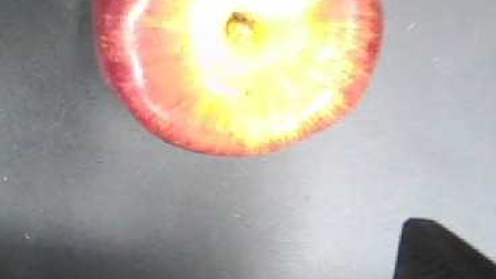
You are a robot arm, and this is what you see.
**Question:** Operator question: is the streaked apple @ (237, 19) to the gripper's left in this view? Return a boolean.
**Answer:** false

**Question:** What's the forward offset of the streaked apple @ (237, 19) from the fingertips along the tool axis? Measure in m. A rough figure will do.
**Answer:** 0.05

